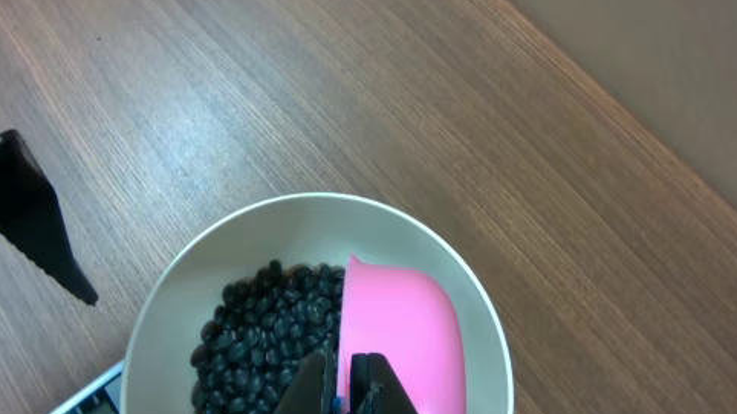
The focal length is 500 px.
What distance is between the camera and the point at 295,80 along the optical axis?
0.389 meters

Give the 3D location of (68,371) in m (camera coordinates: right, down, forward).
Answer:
(-0.181, 0.099, 0.291)

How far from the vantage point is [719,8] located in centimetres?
32.9

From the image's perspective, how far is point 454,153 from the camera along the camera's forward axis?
14.98 inches

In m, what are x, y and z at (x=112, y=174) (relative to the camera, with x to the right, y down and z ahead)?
(-0.180, -0.023, 0.340)

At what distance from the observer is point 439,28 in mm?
426

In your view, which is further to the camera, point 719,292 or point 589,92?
point 589,92

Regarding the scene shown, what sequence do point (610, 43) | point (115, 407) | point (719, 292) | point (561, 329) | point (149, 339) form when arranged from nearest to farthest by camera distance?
point (149, 339), point (115, 407), point (561, 329), point (719, 292), point (610, 43)

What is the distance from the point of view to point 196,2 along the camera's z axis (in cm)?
40.6

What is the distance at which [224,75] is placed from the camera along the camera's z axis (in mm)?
382

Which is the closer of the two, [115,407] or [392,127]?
[115,407]

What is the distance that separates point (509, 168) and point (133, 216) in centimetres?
27.4

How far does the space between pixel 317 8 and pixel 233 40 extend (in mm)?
78

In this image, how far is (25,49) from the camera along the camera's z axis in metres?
0.370

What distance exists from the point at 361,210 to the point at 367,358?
0.536 ft

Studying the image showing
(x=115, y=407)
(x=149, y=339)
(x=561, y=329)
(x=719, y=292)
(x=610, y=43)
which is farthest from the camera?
(x=610, y=43)

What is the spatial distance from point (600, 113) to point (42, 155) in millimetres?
429

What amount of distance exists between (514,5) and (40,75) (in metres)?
0.399

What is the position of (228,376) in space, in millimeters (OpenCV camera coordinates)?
(-71, 86, 251)

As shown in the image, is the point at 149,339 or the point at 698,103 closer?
the point at 149,339

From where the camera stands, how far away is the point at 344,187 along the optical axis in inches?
14.13

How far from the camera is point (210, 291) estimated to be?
0.841 feet

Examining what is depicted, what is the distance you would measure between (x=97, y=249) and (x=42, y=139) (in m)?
0.098
